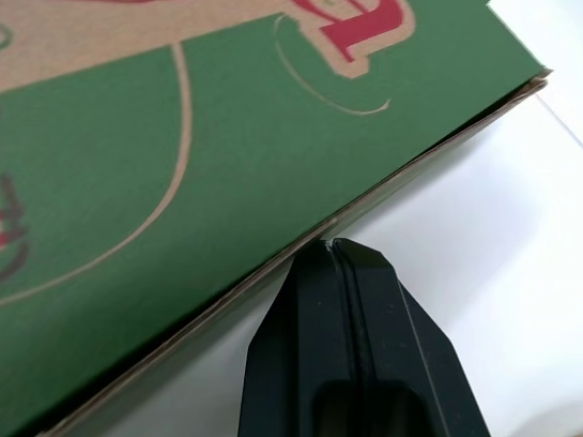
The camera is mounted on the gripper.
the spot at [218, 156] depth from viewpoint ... 0.076 meters.
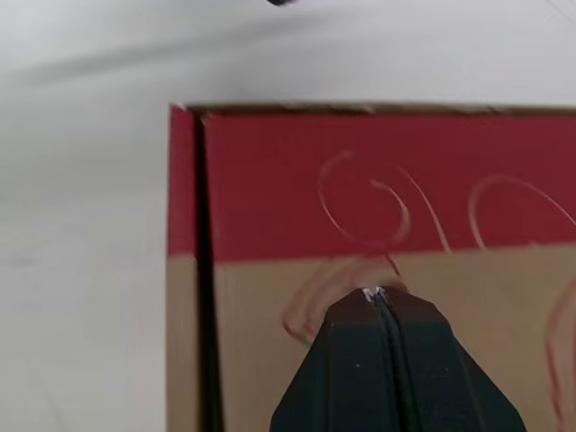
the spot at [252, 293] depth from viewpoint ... 0.103 meters.
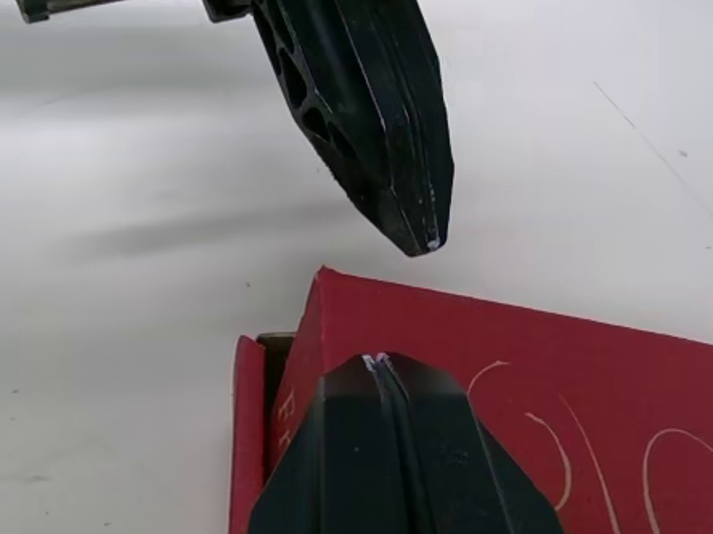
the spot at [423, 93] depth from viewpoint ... 0.128 meters.
